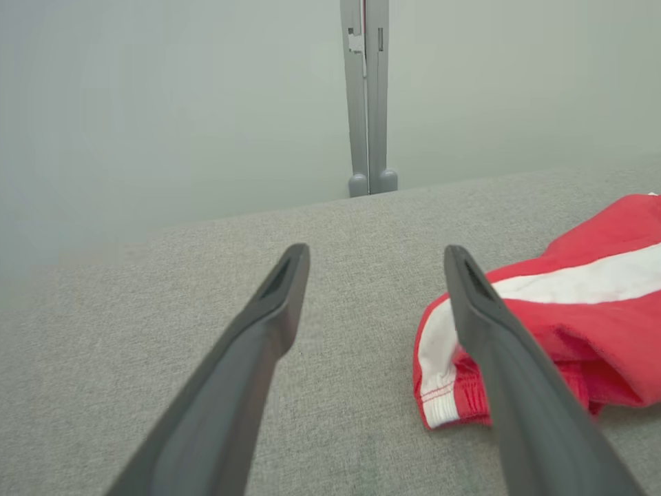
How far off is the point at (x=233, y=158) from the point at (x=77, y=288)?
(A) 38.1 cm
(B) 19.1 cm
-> (A)
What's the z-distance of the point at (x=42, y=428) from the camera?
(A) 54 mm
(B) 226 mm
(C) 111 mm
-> (B)
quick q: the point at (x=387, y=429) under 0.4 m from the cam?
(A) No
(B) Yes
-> (B)
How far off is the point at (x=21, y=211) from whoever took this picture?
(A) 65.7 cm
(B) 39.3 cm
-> (A)
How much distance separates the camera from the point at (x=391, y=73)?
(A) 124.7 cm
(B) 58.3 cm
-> (B)
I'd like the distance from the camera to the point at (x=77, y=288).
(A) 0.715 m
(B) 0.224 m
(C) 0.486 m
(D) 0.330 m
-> (D)
